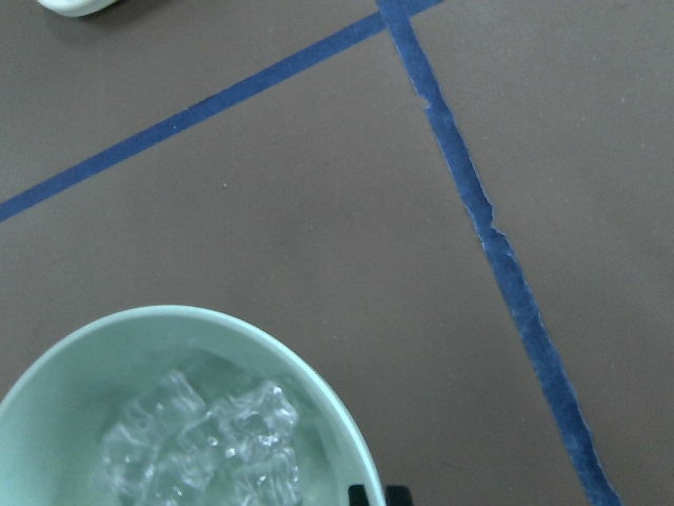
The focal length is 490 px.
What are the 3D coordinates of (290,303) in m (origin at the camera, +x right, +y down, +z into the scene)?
(-0.020, 0.022, 0.207)

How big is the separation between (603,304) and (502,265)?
0.037 metres

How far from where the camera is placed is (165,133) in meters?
0.237

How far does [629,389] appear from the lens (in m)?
0.169

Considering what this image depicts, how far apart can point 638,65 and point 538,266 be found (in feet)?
0.279

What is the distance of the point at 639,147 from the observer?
179 mm

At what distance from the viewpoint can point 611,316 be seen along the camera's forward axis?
0.174 m

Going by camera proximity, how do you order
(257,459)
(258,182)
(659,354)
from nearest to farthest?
(659,354), (257,459), (258,182)

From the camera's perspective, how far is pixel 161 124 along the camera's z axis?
23.8cm

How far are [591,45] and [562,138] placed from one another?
0.039m

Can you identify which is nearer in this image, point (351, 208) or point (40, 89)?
point (351, 208)

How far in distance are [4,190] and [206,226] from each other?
0.412 ft

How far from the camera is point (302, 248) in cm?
20.9

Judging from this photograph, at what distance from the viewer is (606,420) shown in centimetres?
17.0

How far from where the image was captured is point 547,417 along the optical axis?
17.4cm

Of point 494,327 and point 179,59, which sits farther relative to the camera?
point 179,59

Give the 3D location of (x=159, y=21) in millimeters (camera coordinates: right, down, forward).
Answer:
(-91, -117, 248)

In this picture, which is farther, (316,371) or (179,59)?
(179,59)

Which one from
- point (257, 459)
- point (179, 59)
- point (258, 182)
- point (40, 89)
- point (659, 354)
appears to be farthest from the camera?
point (40, 89)

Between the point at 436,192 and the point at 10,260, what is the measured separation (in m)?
0.219

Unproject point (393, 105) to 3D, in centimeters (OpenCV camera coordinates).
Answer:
(2.3, -6.2, 20.7)

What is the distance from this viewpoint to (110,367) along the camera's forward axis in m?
0.190
